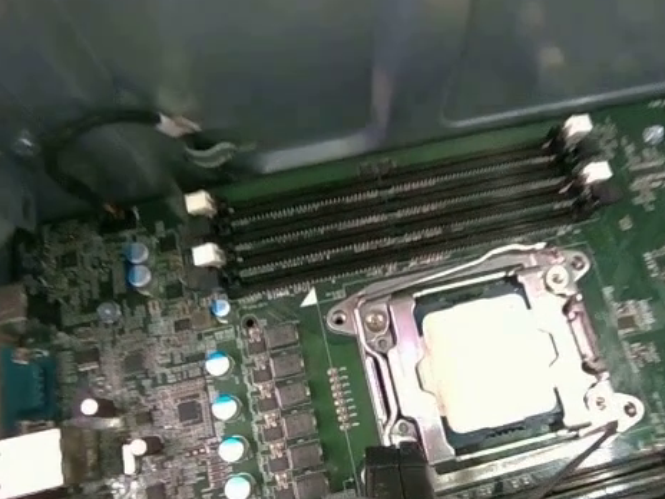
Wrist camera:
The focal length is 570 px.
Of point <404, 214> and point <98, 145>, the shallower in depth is point <98, 145>.
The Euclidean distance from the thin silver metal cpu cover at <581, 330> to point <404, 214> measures 78 mm.
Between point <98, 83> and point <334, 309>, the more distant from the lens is point <334, 309>.
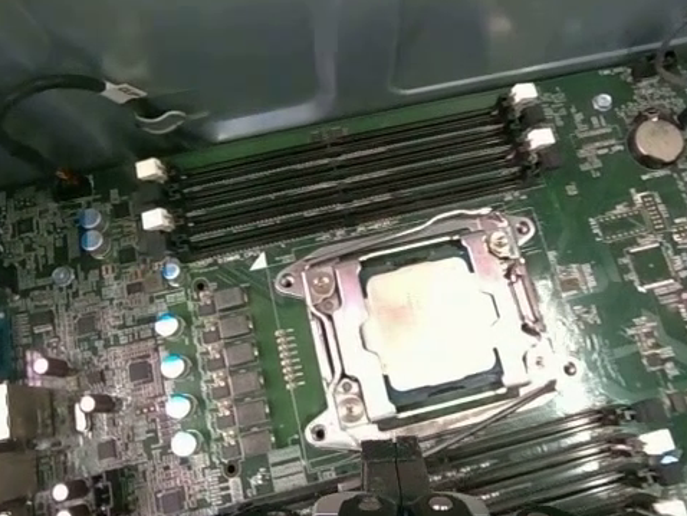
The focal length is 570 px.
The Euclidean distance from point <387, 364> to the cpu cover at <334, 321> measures 25 mm.
